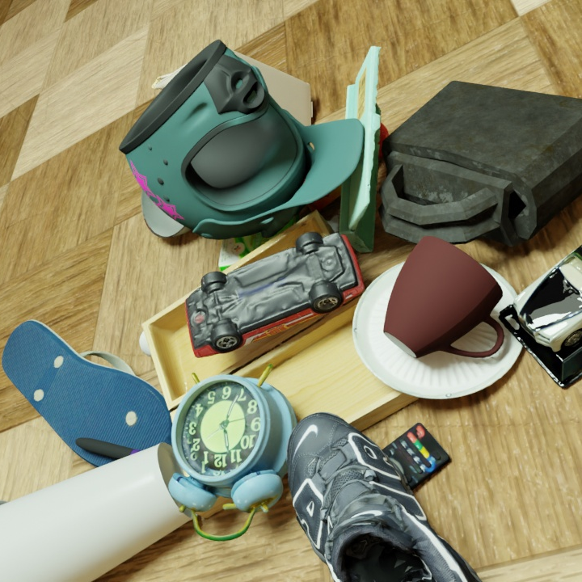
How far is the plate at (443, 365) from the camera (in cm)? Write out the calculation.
Opposite edges: (353, 343), (520, 344)
Physical size across the view: about 15.6 cm
Size in pixels = sqrt((520 - 353)^2 + (344 - 343)^2) = 167 px
Focal length: about 740 px
Distance = focal length * physical size / size in pixels = 740 * 15.6 / 167 = 69.1 cm
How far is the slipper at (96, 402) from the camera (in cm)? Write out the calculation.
Opposite edges: (19, 324), (144, 449)
Physical size across the view: about 21.5 cm
Size in pixels = sqrt((144 - 19)^2 + (449 - 324)^2) = 177 px
Distance = focal length * physical size / size in pixels = 740 * 21.5 / 177 = 89.9 cm
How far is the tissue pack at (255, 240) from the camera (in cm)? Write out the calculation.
Opposite edges: (218, 266), (297, 213)
Physical size across the view: about 11.9 cm
Size in pixels = sqrt((297 - 218)^2 + (266 - 213)^2) = 95 px
Distance = focal length * physical size / size in pixels = 740 * 11.9 / 95 = 92.7 cm
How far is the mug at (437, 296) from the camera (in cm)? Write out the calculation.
Opposite edges: (389, 296), (502, 295)
Physical size across the view: about 9.9 cm
Size in pixels = sqrt((502 - 389)^2 + (296 - 295)^2) = 113 px
Distance = focal length * physical size / size in pixels = 740 * 9.9 / 113 = 64.8 cm
